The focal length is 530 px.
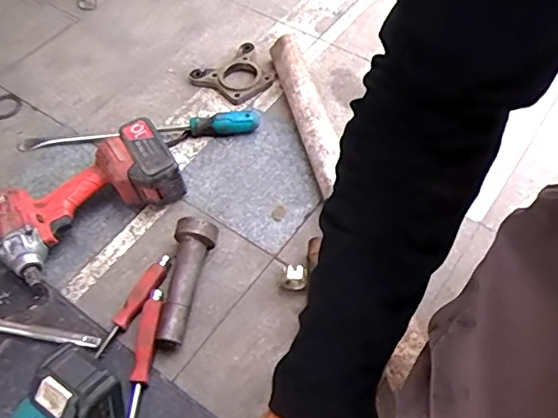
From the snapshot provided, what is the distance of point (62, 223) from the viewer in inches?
27.46

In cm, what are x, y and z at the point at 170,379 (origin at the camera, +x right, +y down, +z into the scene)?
(-12.7, 20.0, 61.5)

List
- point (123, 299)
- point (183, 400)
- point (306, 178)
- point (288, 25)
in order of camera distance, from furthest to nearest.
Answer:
point (288, 25)
point (306, 178)
point (123, 299)
point (183, 400)

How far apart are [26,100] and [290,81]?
0.434 m

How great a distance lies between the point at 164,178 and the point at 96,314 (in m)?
0.192

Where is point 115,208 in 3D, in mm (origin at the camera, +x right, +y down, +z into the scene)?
(-233, -1, 754)

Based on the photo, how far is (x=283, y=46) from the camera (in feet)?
2.862

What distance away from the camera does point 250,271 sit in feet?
2.259

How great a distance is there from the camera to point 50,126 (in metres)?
0.836

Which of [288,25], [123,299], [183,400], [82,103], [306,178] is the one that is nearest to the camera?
[183,400]

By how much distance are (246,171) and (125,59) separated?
342 millimetres

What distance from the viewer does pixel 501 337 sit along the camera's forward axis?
27.5cm

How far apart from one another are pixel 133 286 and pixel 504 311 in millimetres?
502

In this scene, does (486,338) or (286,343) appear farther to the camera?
(286,343)

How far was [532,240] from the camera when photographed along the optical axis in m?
0.295

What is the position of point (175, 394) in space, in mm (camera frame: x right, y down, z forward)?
(-120, 215, 607)

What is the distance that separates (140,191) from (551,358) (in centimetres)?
56.1

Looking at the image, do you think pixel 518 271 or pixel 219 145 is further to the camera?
pixel 219 145

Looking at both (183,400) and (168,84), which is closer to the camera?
(183,400)

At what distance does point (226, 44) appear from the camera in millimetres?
957

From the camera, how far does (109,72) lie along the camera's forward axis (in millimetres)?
922

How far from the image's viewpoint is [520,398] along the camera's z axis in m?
0.255

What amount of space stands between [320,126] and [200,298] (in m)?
0.300
